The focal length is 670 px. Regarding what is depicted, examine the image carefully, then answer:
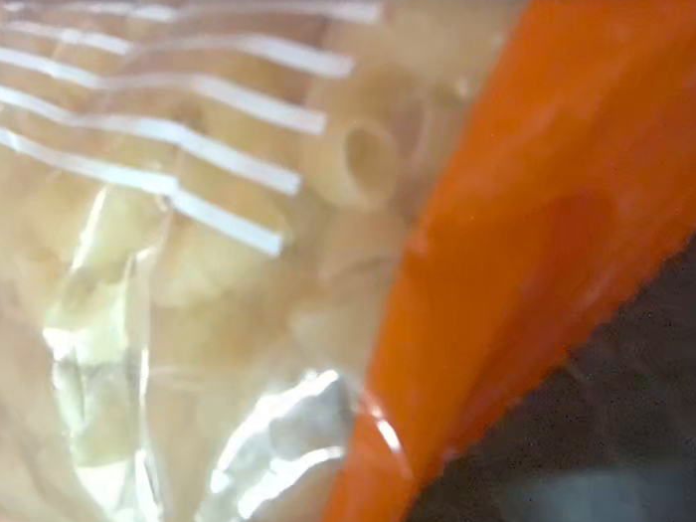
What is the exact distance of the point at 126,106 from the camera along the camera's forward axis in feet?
0.303

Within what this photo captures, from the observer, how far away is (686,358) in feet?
0.278

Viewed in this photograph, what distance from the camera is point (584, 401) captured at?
0.301 feet

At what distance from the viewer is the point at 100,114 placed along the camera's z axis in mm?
94

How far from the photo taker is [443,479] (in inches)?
4.11

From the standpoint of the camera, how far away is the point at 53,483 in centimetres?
10.7

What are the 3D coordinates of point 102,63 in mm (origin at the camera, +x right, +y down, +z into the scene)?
(-39, -29, 100)

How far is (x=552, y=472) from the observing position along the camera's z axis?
95 millimetres

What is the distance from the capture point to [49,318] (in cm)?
9.7

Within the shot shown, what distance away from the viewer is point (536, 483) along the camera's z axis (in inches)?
3.80

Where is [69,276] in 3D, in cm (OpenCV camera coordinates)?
(-4.2, 0.2, 9.5)
